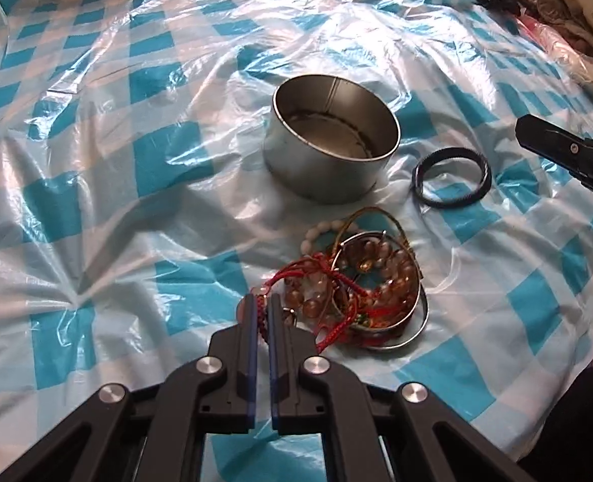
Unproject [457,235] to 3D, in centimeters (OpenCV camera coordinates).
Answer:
(12.8, -0.3, 22.4)

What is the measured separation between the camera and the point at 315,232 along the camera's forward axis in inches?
8.23

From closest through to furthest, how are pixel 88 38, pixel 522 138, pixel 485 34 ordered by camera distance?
1. pixel 522 138
2. pixel 88 38
3. pixel 485 34

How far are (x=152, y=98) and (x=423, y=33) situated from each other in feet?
1.465

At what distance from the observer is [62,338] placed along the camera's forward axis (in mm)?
150

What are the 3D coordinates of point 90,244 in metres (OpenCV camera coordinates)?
(-0.143, 0.004, 0.183)

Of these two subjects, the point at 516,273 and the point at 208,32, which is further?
the point at 208,32

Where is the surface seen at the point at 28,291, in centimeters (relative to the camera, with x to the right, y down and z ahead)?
(-18.4, 3.8, 15.4)

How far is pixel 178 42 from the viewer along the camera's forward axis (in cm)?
29.6

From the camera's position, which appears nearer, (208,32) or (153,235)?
(153,235)

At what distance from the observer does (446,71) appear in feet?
1.085

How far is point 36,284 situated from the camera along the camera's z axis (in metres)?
0.160

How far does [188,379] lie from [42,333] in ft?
0.519

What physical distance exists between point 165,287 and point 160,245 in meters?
0.034

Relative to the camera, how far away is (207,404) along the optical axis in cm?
6.9

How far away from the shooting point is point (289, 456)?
113mm

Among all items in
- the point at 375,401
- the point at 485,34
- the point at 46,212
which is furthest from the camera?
the point at 485,34

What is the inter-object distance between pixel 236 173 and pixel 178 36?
0.247 meters

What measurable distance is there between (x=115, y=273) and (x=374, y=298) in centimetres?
16.4

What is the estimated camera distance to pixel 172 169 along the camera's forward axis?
197mm

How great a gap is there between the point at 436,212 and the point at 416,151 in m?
0.069

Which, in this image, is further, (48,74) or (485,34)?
(485,34)

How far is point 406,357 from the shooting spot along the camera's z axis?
0.563ft
